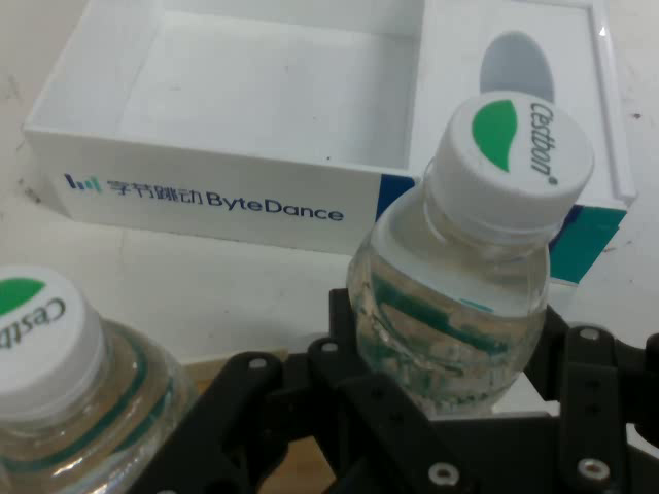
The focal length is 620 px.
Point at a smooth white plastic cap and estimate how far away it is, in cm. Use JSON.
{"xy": [51, 334], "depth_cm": 13.0}
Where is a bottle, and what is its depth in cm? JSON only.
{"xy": [95, 396], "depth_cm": 15.0}
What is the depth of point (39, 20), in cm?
47.1
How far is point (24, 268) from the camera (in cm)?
13.8
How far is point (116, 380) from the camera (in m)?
0.157
